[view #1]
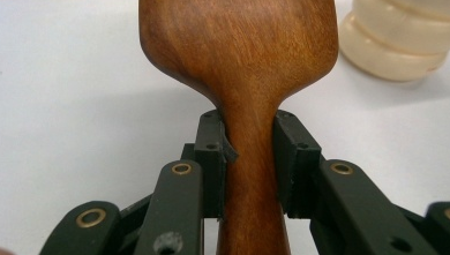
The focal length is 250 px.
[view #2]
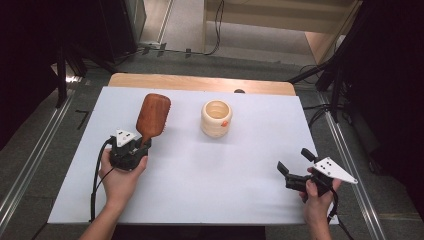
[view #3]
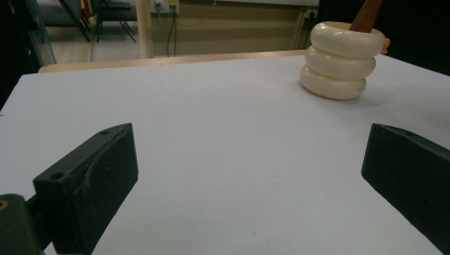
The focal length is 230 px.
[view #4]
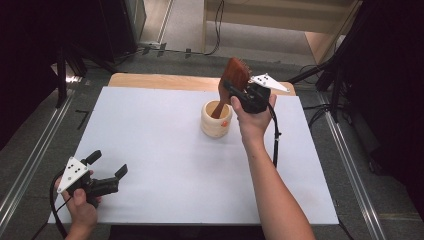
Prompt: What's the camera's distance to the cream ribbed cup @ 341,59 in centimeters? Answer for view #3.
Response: 32.5 centimetres

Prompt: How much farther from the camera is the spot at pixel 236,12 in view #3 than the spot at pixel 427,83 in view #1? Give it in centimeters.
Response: 133.3 centimetres

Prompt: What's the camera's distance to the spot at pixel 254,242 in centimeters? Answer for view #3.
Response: 15.6 centimetres

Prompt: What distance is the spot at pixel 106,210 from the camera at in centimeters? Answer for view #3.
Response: 7.2 centimetres

